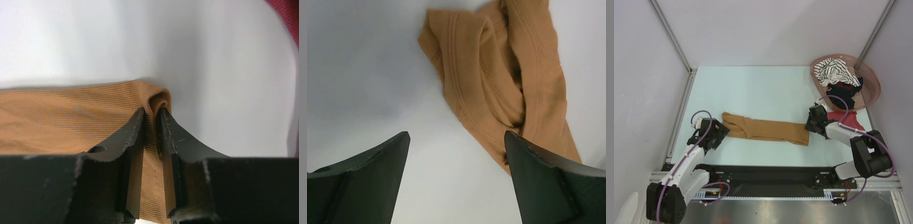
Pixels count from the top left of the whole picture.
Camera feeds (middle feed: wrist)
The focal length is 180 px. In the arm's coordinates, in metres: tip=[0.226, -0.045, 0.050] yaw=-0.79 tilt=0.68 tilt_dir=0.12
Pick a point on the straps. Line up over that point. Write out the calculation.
Straps: pixel (494, 75)
Going straight down, the gripper lands at: (438, 118)
Gap right in the image ~ 0.056 m
Gap up in the image ~ 0.041 m
Image right, in the arm's axes = (cos(yaw), sin(yaw)) = (cos(-0.79), sin(-0.79)) = (0.704, -0.710)
Image up, in the arm's axes = (-sin(yaw), cos(yaw)) = (0.710, 0.704)
Move = gap right * image right + gap up * image up = 0.056 * (0.704, -0.710) + 0.041 * (0.710, 0.704) = (0.069, -0.011) m
Goal = tip + move = (0.226, -0.045) + (0.069, -0.011) = (0.295, -0.056) m
Length of the move = sqrt(0.069**2 + (-0.011)**2) = 0.070 m
Lined up to begin with (within 0.02 m)? 0.070 >= 0.02, so no
